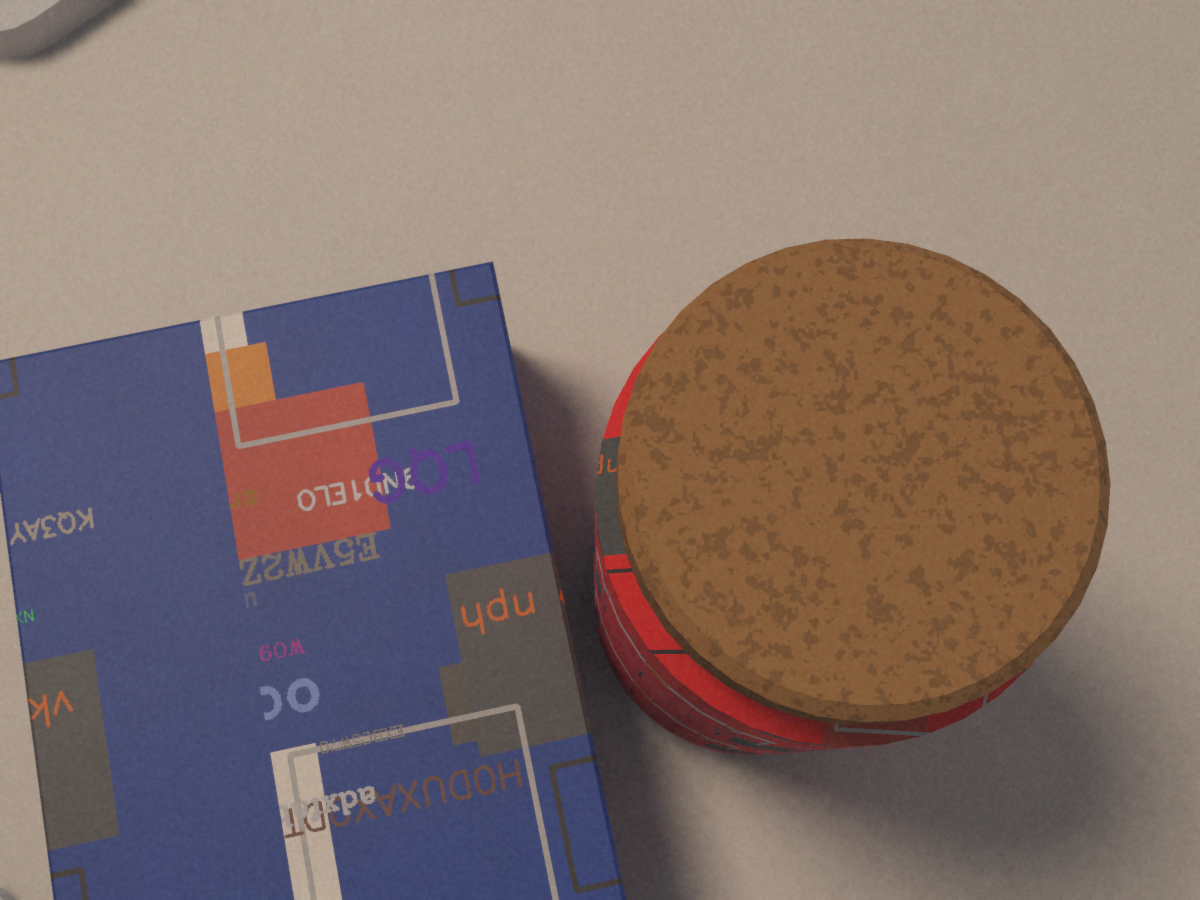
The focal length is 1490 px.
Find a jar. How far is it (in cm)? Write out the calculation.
Location: (843, 502)
Opposite edges: (595, 496), (1109, 496)
Size in the image = 1109 - 595 = 514 px
Physical size ≈ 6.9 cm
Depth = focal length · physical size / size in the image = 1490 · 6.9 / 514 = 20.0 cm
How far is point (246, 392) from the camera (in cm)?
28.7
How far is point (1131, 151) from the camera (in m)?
0.363
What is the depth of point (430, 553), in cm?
28.1
